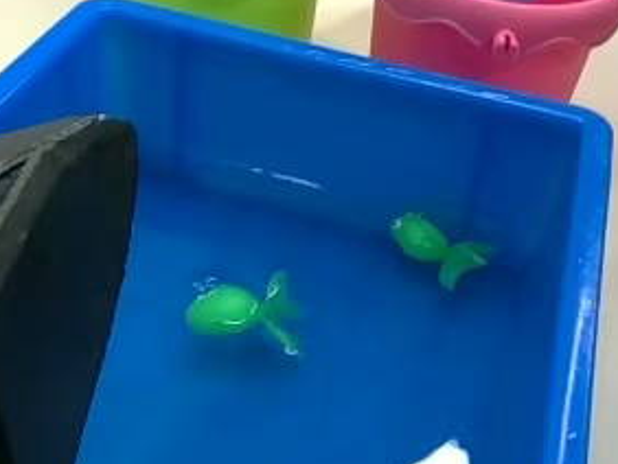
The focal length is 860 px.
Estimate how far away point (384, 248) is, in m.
0.332
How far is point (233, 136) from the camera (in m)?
0.334
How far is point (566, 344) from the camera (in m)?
0.217
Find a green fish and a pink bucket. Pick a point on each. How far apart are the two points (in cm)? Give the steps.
Green fish: at (419, 237), depth: about 31.3 cm
Pink bucket: at (527, 47), depth: about 32.4 cm
Offset across the image: about 8.2 cm
Depth offset = 32.4 - 31.3 = 1.1 cm
Distance = sqrt(offset across the image^2 + depth offset^2) = sqrt(8.2^2 + 1.1^2) = 8.3 cm
